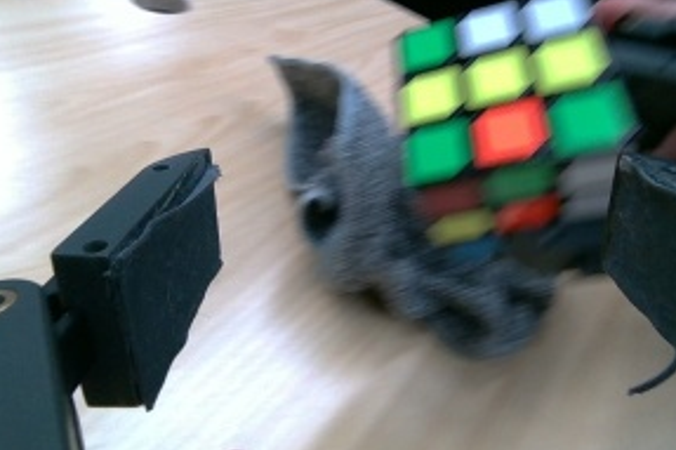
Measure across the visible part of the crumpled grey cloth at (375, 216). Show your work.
Real span ≈ 18.3 cm
Opposite edges: (291, 132), (509, 350)
Span in the image = √((509 - 291)² + (350 - 132)²) = 308 px
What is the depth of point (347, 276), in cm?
22.5
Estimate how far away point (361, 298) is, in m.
0.253
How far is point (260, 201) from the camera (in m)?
0.288
